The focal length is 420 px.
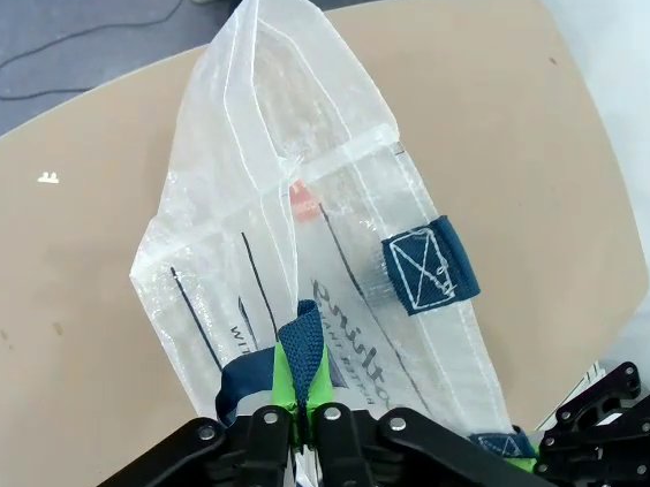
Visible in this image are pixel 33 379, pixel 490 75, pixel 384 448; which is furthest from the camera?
pixel 490 75

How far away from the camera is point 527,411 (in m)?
0.476

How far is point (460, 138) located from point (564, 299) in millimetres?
269

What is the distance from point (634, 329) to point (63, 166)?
171.6 centimetres

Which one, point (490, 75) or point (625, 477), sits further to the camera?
point (490, 75)

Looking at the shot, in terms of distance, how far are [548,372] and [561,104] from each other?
40.5cm

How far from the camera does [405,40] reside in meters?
0.465

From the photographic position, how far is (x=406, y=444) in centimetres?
9.4

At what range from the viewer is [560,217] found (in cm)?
52.6

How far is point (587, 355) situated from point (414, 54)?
491 mm

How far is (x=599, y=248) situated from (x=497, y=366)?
0.279 meters

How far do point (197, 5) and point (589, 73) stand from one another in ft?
4.408

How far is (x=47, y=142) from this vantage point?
0.323 meters

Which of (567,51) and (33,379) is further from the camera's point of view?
(567,51)

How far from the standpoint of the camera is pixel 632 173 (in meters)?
1.077

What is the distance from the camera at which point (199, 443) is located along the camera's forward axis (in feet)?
0.306

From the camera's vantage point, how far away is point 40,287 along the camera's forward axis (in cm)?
31.3

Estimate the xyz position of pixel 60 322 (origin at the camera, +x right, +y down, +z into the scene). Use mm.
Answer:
(-236, 69, 317)

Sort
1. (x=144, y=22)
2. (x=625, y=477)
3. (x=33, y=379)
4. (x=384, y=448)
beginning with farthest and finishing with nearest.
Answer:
(x=144, y=22), (x=33, y=379), (x=625, y=477), (x=384, y=448)

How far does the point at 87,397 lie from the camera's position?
0.317m

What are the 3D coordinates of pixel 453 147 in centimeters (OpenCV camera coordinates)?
(15.2, -11.4, 47.1)

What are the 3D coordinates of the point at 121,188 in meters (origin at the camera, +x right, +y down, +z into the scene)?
(-0.184, -0.051, 0.346)

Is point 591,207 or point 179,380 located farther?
point 591,207
